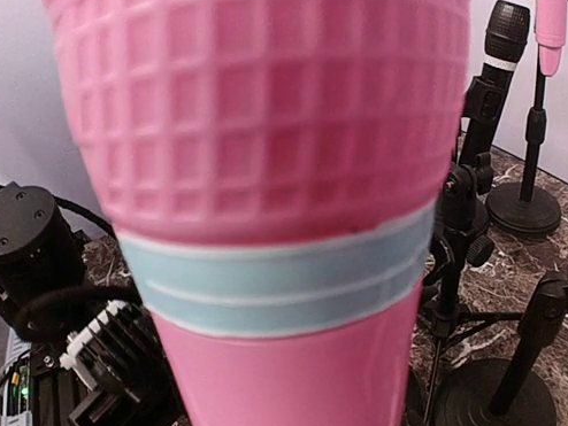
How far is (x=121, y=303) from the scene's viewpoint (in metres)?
0.15

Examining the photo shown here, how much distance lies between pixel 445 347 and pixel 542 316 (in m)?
0.17

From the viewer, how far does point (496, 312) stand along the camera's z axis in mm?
347

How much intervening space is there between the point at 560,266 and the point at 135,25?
0.48 m

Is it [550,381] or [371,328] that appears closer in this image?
[371,328]

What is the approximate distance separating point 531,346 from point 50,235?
0.28 metres

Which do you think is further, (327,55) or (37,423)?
(37,423)

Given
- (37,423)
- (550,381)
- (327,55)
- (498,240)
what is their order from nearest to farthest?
1. (327,55)
2. (550,381)
3. (37,423)
4. (498,240)

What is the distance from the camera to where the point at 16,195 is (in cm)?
20.2

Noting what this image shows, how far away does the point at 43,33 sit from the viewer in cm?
48.3

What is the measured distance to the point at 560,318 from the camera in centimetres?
17.0

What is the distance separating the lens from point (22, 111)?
1.709 ft

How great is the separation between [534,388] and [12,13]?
78.6 centimetres

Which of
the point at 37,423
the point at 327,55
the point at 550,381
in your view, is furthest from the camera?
the point at 37,423

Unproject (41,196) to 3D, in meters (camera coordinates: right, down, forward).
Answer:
(-0.142, -0.011, 0.202)

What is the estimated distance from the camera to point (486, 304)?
36.3cm

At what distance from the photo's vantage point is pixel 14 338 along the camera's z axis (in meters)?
0.45

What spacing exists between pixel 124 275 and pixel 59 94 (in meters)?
0.30

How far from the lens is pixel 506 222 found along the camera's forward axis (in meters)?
0.44

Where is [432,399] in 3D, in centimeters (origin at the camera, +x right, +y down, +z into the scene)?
(12.5, 15.8, 29.2)

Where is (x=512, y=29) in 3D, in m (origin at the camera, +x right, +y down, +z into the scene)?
(0.222, -0.185, 0.315)

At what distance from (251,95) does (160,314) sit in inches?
1.30

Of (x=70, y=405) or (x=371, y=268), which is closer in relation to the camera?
(x=371, y=268)
